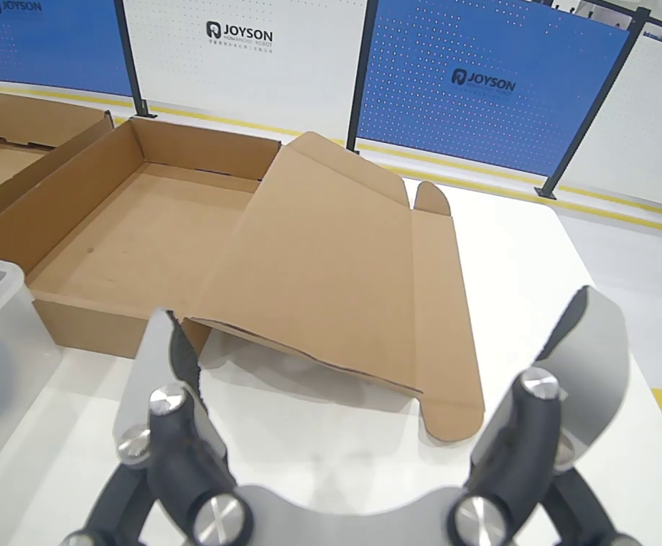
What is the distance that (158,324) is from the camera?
10.4cm

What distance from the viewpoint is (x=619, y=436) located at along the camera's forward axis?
0.944 ft

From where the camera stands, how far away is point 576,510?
0.219 feet

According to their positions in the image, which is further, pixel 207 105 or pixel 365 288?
pixel 207 105

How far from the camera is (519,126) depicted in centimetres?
217.0

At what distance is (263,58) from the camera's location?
7.203 feet

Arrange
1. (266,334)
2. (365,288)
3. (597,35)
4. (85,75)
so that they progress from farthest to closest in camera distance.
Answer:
(85,75) > (597,35) > (365,288) > (266,334)

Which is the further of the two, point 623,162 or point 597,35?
point 623,162

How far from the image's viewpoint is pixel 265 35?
2110mm

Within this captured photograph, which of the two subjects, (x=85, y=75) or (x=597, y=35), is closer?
(x=597, y=35)

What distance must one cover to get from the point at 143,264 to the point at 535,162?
2.63 meters

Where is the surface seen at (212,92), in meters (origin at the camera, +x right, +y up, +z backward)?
(-0.789, 1.209, -2.390)

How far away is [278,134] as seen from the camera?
8.068 ft

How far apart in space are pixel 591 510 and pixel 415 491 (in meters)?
0.21

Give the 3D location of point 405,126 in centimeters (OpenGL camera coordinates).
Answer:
(50.4, 98.6, -232.6)

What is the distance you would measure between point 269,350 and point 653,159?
2.96 metres

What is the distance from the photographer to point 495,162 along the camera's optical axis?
2.37 m

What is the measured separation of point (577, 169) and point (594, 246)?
65.2 cm

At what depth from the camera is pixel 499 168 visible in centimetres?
239.2

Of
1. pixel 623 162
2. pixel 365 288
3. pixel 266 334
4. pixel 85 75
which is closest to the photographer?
pixel 266 334

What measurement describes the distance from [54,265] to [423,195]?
0.47m

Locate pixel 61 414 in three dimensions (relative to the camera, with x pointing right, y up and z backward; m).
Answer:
(-0.209, -0.110, -0.264)

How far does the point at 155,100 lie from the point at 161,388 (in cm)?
294.5
